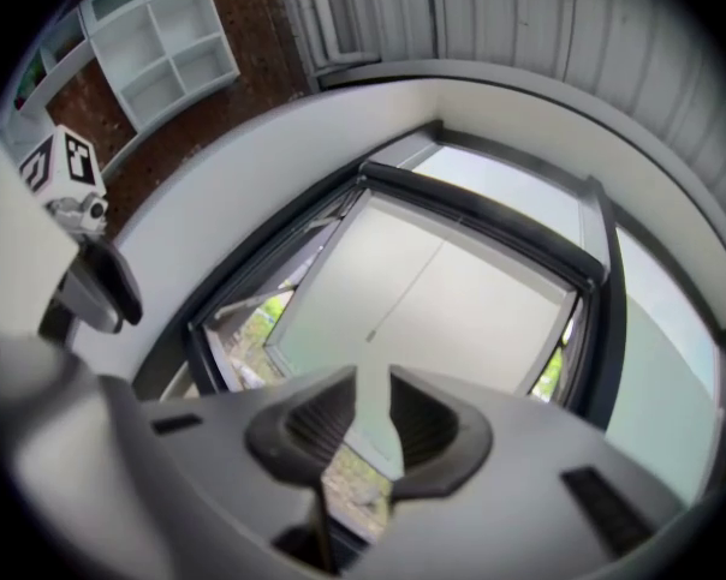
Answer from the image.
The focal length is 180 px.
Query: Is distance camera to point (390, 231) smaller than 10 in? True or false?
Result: false
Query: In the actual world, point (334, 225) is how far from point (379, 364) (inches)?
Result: 21
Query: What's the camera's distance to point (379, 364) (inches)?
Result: 21
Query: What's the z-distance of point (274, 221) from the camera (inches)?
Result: 20
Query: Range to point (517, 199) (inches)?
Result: 23
